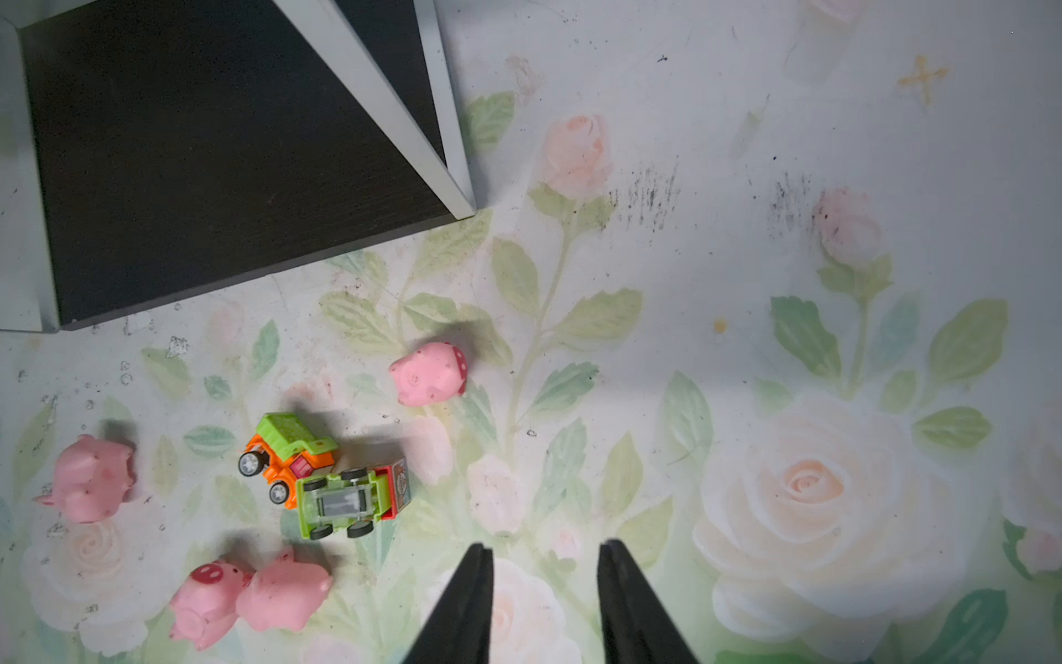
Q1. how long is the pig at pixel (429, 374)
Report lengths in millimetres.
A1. ~42 mm

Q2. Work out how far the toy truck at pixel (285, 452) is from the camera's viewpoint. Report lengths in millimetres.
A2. ~212 mm

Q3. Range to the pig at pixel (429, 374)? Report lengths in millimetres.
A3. ~203 mm

